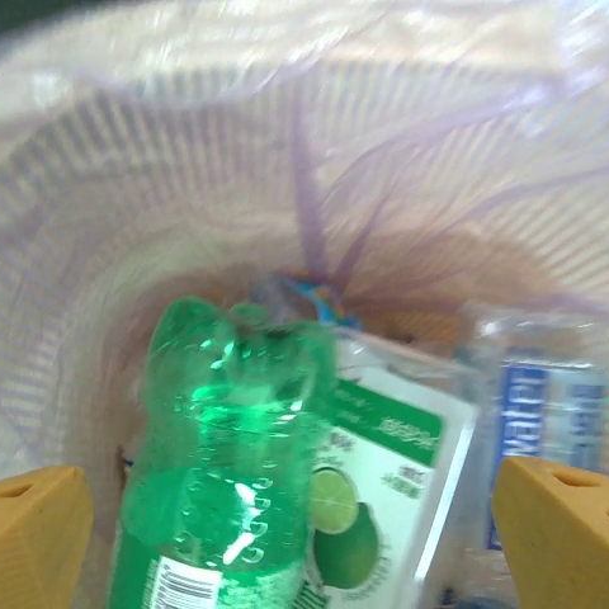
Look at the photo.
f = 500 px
Sideways direction to move the gripper away from the green lime label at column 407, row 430?
left
So in this frame, is the gripper off to the right or the left of the green bottle?
right
